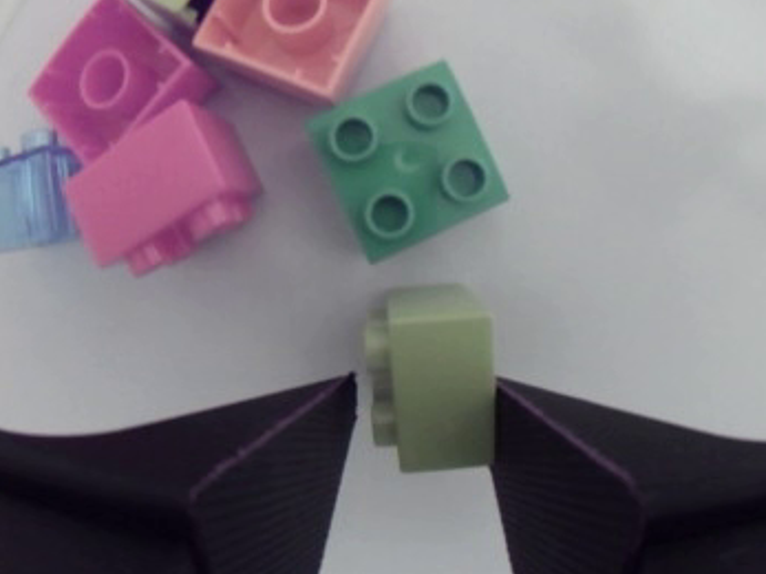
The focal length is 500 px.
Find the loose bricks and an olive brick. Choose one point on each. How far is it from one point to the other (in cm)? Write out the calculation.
Loose bricks: at (173, 182), depth ≈ 8.2 cm
Olive brick: at (435, 345), depth ≈ 8.5 cm
Offset in the image plane ≈ 5.5 cm
Depth offset = 8.5 - 8.2 = 0.3 cm
Straight-line distance = sqrt(offset in the image plane^2 + depth offset^2) = sqrt(5.5^2 + 0.3^2) = 5.5 cm
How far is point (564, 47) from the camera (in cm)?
11.5
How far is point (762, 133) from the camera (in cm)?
12.2
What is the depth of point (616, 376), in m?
0.126
